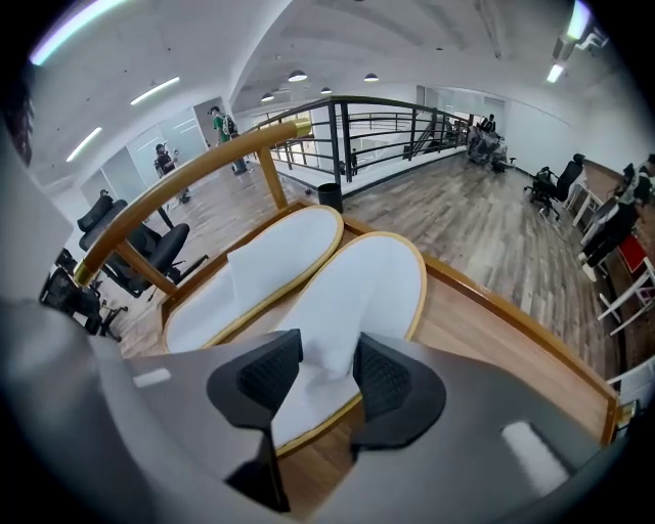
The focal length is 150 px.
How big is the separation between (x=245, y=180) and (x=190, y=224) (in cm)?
146.9

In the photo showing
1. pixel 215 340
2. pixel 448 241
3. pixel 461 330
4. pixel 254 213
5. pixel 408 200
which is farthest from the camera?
pixel 254 213

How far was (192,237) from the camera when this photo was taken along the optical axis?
5.830ft

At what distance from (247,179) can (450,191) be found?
11.939 ft

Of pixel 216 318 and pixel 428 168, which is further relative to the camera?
pixel 428 168

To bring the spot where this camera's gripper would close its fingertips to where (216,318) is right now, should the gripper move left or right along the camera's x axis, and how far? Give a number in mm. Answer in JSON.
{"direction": "left", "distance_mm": 118}

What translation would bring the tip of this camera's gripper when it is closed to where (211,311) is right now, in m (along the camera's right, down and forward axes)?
(-0.130, 0.013, 0.043)

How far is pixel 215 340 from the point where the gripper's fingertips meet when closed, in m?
0.118

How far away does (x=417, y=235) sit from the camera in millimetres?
1111

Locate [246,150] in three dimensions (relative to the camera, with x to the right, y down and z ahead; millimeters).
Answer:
(-111, -142, 171)

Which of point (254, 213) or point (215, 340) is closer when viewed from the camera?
point (215, 340)

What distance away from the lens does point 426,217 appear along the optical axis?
1.256 m

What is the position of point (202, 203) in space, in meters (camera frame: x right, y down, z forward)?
(-2.626, -1.088, 2.596)

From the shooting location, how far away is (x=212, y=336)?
13.0 centimetres

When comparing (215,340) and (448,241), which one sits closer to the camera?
(215,340)

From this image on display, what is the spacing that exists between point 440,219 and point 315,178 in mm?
1557

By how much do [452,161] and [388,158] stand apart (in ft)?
6.764

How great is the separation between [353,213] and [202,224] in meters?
2.236

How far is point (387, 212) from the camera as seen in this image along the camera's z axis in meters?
1.370

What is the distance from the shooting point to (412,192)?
5.206ft

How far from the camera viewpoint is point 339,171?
1509 millimetres

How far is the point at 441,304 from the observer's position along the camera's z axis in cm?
11.6

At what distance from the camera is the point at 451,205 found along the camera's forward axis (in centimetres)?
135.2

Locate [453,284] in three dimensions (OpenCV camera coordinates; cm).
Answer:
(12.0, 2.7, 12.2)

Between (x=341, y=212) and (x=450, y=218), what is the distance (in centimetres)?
105.5

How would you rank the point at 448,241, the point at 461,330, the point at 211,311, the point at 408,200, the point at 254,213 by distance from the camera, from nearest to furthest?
the point at 461,330, the point at 211,311, the point at 448,241, the point at 408,200, the point at 254,213

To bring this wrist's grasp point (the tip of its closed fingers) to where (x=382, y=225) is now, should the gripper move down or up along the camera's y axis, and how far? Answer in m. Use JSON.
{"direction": "up", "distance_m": 0.304}
